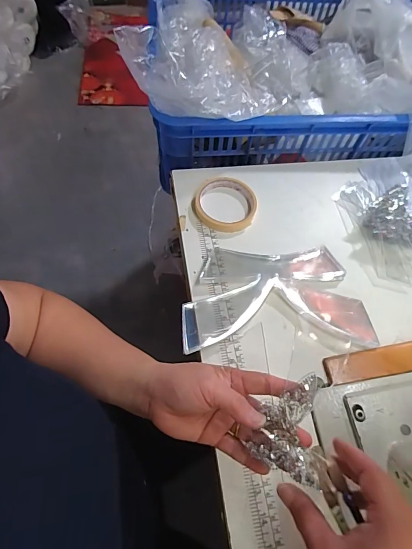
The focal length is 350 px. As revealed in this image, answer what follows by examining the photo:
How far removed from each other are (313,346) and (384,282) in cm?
14.7

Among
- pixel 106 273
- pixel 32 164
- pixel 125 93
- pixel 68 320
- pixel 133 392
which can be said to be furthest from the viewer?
pixel 125 93

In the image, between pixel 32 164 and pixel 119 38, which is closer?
pixel 119 38

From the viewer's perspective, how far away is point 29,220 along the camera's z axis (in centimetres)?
136.2

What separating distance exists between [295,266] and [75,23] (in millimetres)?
1967

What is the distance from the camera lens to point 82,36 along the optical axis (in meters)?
1.81

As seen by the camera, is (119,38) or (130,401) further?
(119,38)

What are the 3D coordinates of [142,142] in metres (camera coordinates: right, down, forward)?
(-0.277, -0.576, 1.529)

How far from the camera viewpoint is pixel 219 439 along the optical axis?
327 millimetres

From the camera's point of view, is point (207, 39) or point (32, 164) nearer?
point (207, 39)

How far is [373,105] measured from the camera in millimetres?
592

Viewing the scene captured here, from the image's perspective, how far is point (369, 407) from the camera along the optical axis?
38.7 centimetres

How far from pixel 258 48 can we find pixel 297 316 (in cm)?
43.1

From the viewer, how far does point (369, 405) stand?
0.39 m

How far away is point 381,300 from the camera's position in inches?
18.55

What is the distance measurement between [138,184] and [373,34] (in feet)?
3.15

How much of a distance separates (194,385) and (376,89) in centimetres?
57.9

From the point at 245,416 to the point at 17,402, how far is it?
6.94 inches

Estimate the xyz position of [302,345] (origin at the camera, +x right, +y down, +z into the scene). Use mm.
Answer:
(118, 88, 432)

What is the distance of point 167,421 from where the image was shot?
12.51 inches

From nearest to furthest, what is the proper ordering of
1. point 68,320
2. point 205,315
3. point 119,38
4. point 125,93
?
point 68,320
point 205,315
point 119,38
point 125,93

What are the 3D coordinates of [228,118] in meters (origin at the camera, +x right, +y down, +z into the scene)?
(0.031, -0.219, 0.492)

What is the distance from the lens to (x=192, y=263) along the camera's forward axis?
471 millimetres
